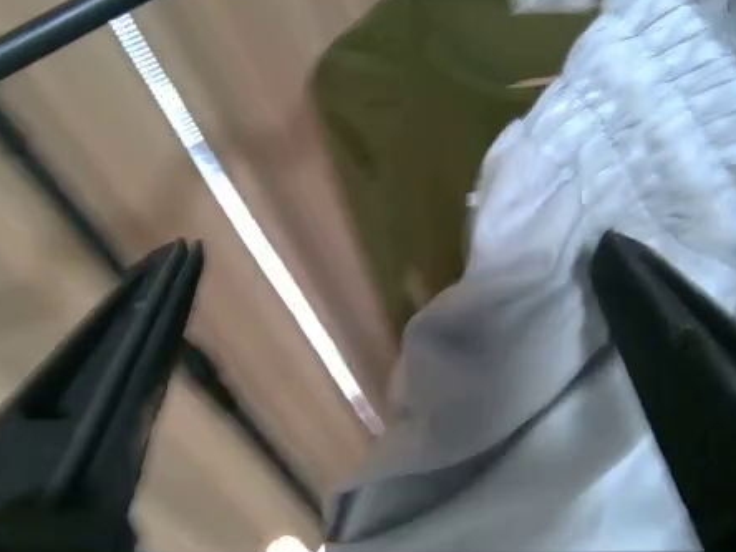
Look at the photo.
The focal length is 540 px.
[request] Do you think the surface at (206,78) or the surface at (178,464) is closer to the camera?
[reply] The surface at (206,78)
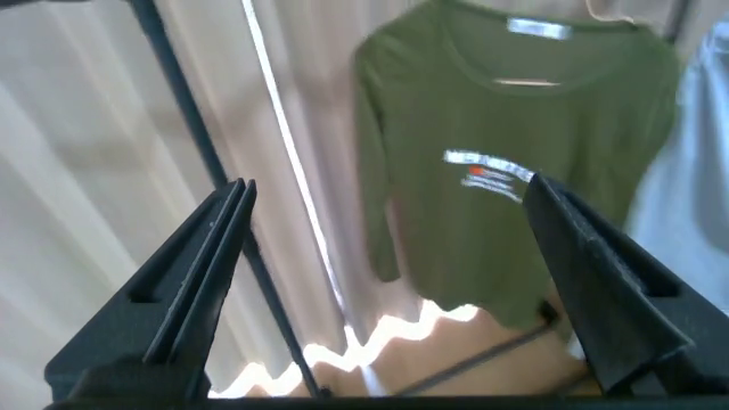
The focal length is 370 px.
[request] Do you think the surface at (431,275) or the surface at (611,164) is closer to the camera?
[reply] The surface at (611,164)
